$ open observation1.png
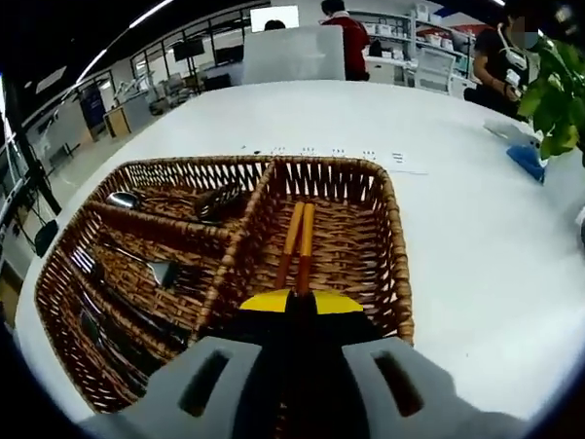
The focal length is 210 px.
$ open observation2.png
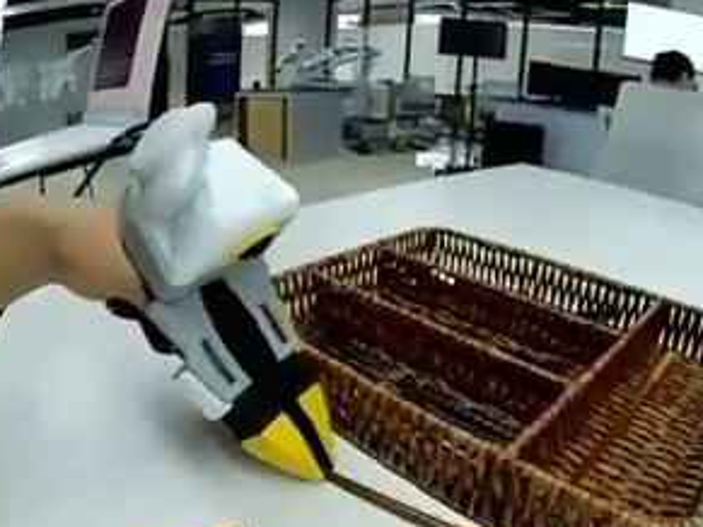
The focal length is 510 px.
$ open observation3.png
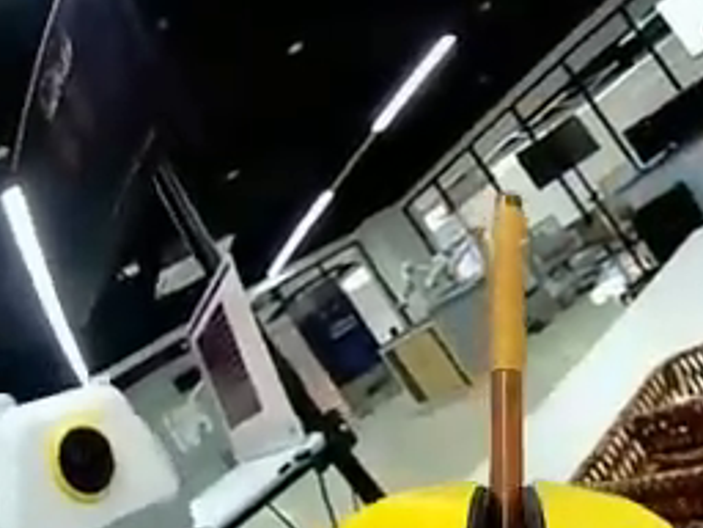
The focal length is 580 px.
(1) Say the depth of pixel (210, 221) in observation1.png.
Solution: The depth is 18.5 cm.
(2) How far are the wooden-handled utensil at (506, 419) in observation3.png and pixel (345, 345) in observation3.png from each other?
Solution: About 612.3 cm apart.
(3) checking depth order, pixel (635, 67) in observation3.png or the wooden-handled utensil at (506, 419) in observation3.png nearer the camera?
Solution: The wooden-handled utensil at (506, 419) in observation3.png, by the look of it.
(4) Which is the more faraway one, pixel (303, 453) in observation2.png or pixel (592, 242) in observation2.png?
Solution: Pixel (592, 242) in observation2.png, by depth.
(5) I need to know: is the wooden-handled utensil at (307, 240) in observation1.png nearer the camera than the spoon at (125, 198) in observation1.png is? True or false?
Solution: True
